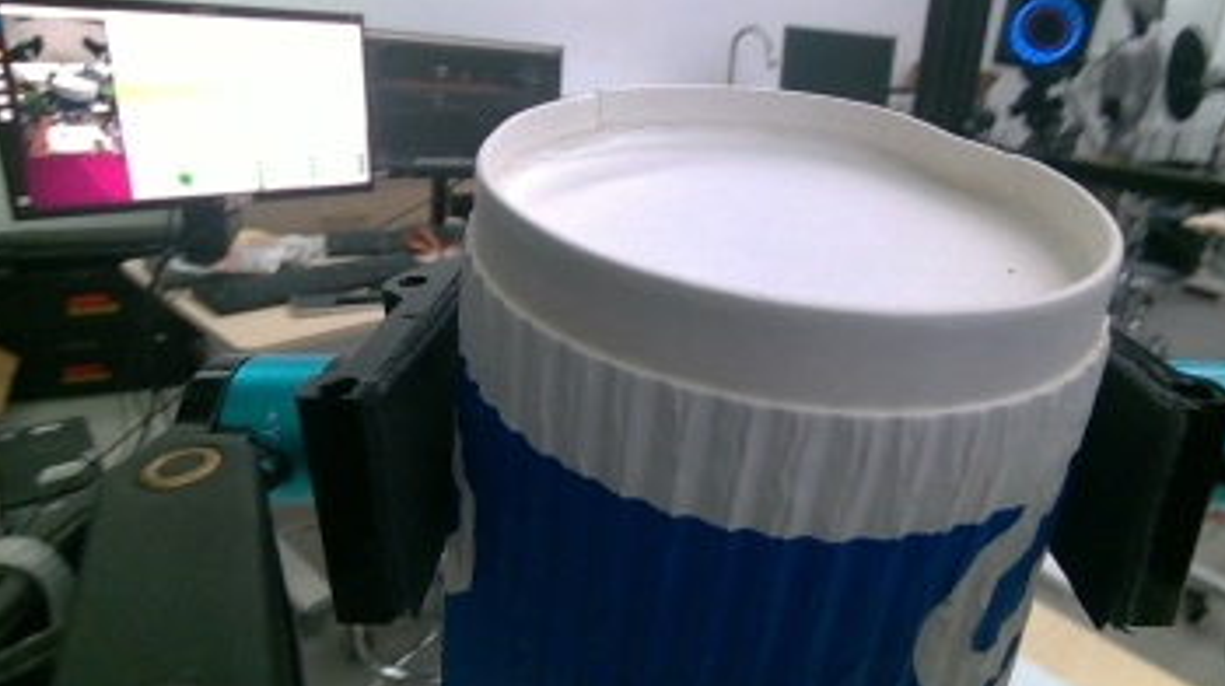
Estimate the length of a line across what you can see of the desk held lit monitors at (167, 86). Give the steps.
Actual size ≈ 36.4 cm
Edge pixels: (158, 208), (174, 2)
Apparent size = √((174 - 158)² + (208 - 2)²) = 207 px
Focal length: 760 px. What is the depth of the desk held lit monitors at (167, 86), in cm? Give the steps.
Distance = focal length · actual size / apparent size = 760 · 36.4 / 207 = 133.6 cm
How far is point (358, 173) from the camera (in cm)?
161.3
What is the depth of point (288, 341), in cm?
122.0
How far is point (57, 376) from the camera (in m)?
2.242
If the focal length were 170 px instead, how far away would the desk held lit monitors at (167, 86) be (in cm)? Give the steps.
Distance = focal length · actual size / apparent size = 170 · 36.4 / 207 = 29.9 cm
